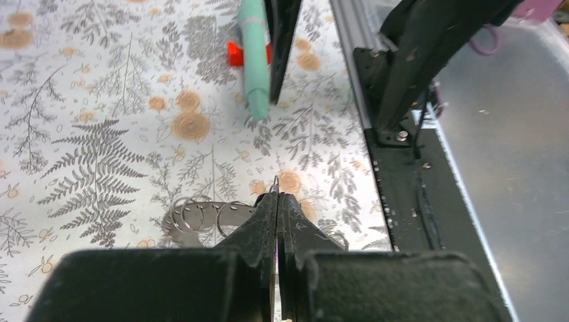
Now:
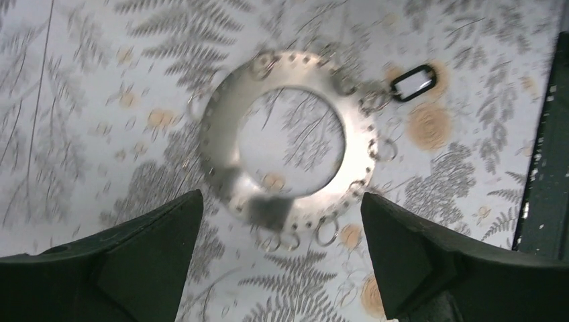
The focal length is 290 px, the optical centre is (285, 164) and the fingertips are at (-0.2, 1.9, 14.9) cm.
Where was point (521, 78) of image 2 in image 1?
[351, 162]
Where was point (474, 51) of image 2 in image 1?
[311, 155]
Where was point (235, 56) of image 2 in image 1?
[136, 210]
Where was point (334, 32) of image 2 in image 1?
[208, 173]
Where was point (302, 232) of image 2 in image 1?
out of view
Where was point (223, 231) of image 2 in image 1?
out of view
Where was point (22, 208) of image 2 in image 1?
out of view
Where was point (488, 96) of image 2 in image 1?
[333, 180]
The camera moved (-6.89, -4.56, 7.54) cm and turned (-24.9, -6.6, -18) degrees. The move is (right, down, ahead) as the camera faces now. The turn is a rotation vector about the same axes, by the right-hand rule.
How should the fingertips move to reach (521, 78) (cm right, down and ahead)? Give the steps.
Match in image 1: (351, 162)
Lens distortion: small
With the camera's turn undone = (351, 162) rotated by (24.9, 6.6, 18) degrees = (413, 57)
Disparity in x = 413 − 521 = -108 px
Pixels from centre = 413 − 285 = 128 px
Depth = (focal length × move right − pixels from centre × move ahead) ÷ disparity = (290 × (-6.89) − 128 × 7.54) ÷ (-108) = (-1998.1 − 965.12) ÷ (-108) = -2963.22 ÷ (-108) = 27.4 cm
Right of the camera ≈ 22.6 cm
Down from the camera ≈ -8.3 cm
From the fingertips = (right, down, depth) − fingertips = (22.6, -8.3, 27.4) − (-0.2, 1.9, 14.9) = (22.8, -10.2, 12.5) cm
Would closing now pinch that exact spot? no
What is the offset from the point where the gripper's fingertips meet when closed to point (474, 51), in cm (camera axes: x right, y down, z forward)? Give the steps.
Match in image 1: (311, 155)
Lens distortion: small
With the camera's turn undone = (311, 155) rotated by (24.9, 6.6, 18) degrees = (373, 35)
Disparity in x = 373 − 474 = -101 px
Pixels from centre = 373 − 285 = 88 px
Depth = (focal length × move right − pixels from centre × move ahead) ÷ disparity = (290 × (-6.89) − 88 × 7.54) ÷ (-101) = (-1998.1 − 663.52) ÷ (-101) = -2661.62 ÷ (-101) = 26.4 cm
Right of the camera ≈ 17.5 cm
Down from the camera ≈ -10.4 cm
From the fingertips = (right, down, depth) − fingertips = (17.5, -10.4, 26.4) − (-0.2, 1.9, 14.9) = (17.7, -12.3, 11.5) cm
Would closing now pinch that exact spot? no
